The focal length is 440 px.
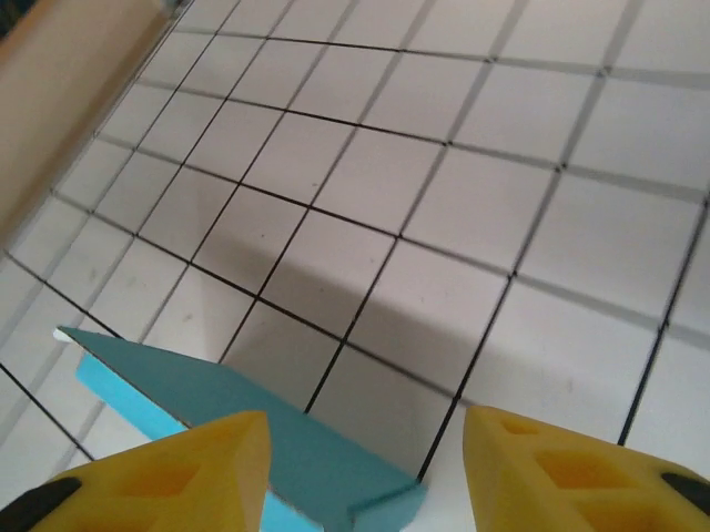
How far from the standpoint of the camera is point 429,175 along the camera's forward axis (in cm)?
39.1

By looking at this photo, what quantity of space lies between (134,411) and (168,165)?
375mm

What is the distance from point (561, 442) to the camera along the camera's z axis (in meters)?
0.072

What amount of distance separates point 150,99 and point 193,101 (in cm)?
8.6

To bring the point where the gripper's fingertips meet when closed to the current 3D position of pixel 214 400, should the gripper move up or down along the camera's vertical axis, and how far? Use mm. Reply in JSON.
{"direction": "down", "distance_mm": 46}

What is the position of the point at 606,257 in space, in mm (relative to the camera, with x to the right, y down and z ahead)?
(179, -9, 310)

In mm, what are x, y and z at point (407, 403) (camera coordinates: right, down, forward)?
(39, 97, 319)

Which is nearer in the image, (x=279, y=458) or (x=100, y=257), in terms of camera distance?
(x=279, y=458)

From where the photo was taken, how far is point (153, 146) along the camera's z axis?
0.556 metres

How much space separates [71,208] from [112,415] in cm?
30.3

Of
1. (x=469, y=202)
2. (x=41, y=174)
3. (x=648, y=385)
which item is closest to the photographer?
(x=648, y=385)

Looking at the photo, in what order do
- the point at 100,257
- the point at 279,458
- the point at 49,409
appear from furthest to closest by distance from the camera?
the point at 100,257 > the point at 49,409 > the point at 279,458

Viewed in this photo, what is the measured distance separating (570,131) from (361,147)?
0.187 metres

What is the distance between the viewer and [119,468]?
2.66 inches

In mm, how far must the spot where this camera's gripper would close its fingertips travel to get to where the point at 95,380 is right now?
224

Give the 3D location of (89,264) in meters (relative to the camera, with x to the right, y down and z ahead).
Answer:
(-0.311, -0.007, 0.509)

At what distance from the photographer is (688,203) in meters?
0.305

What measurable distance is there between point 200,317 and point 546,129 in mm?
355

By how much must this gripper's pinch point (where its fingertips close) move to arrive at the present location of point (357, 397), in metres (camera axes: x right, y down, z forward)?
(0.000, 0.062, 0.241)

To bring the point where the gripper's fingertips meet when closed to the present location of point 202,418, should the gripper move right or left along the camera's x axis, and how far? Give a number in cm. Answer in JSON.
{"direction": "left", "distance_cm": 8.1}

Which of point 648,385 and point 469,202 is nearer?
point 648,385

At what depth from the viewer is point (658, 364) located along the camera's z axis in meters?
0.274

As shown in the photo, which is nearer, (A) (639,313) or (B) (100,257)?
(A) (639,313)

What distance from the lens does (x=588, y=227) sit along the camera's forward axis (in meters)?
0.323

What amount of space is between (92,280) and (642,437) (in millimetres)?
535

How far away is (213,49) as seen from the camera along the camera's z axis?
1.954 ft

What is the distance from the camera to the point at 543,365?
29.7cm
